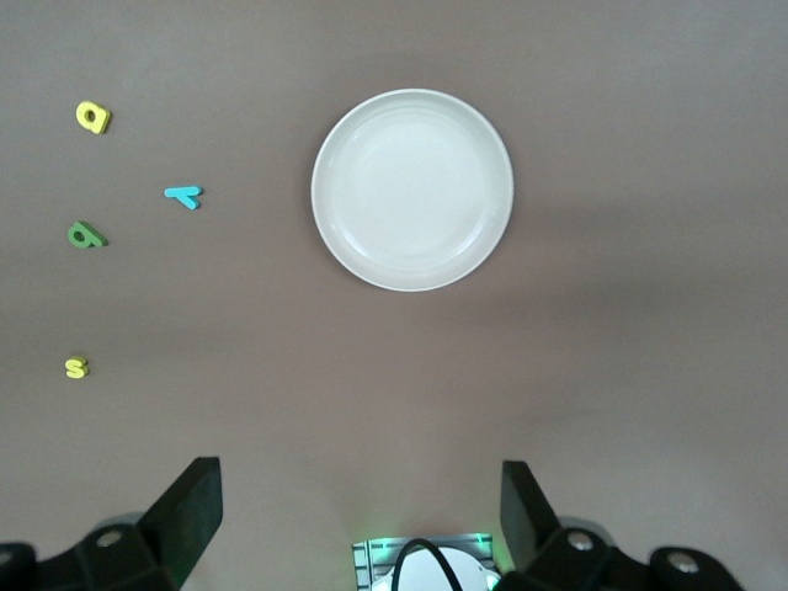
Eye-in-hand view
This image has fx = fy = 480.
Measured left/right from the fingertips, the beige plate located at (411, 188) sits 2.9 centimeters to the right.
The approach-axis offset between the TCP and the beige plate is 34.1 centimeters.
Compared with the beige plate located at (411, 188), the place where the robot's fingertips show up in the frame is lower.
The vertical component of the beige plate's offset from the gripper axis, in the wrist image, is 13.2 centimeters up.
